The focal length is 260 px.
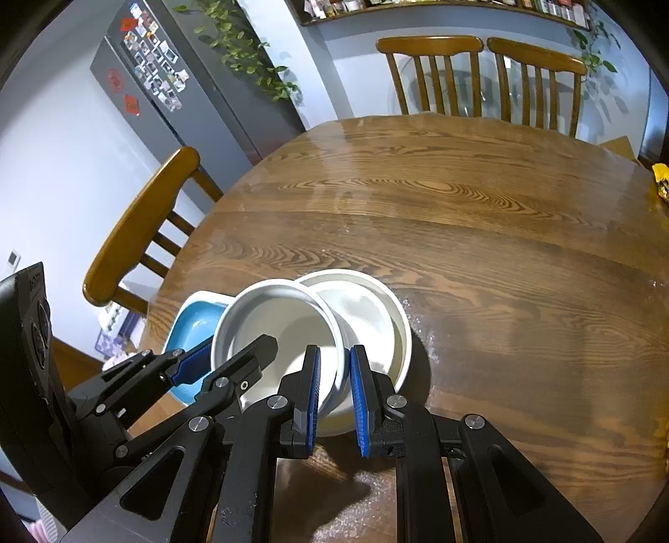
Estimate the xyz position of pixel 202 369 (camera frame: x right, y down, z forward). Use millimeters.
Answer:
(-79, 51, 137)

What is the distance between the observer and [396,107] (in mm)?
1120

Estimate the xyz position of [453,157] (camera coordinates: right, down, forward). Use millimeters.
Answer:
(197, -209, 347)

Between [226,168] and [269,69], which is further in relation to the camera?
[226,168]

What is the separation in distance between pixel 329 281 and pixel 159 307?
365 mm

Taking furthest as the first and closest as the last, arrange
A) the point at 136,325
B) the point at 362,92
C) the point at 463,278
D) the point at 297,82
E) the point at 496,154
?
the point at 136,325 → the point at 362,92 → the point at 297,82 → the point at 496,154 → the point at 463,278

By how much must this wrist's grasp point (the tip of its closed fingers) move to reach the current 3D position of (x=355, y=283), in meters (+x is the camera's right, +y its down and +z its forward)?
(0.019, -0.038, 0.087)

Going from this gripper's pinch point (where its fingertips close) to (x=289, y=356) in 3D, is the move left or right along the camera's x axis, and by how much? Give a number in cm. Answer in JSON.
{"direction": "left", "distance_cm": 3.2}

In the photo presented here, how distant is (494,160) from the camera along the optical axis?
1.035 feet

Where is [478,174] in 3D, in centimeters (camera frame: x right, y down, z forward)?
(21.7, -16.5, 31.2)

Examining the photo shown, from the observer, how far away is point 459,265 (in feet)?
0.839

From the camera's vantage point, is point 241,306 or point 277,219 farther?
point 277,219

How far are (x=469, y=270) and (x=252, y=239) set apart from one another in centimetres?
31.9

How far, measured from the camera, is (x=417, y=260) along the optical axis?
0.277m

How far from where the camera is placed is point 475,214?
28.0 centimetres

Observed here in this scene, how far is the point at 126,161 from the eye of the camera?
1144mm

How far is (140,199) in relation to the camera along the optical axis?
1.486 ft

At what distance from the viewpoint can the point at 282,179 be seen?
1.528 ft

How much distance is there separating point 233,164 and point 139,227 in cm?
86.3

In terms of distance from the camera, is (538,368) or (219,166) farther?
(219,166)

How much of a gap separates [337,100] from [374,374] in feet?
4.806

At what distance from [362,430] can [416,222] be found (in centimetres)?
28.1

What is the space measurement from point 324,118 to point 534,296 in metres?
1.392

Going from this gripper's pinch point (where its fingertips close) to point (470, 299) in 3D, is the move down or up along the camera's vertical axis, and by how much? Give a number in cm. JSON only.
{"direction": "up", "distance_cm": 2.3}

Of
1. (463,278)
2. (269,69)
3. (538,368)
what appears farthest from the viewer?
(269,69)

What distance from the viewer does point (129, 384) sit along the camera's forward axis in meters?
0.102

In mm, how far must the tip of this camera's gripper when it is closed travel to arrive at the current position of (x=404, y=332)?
75
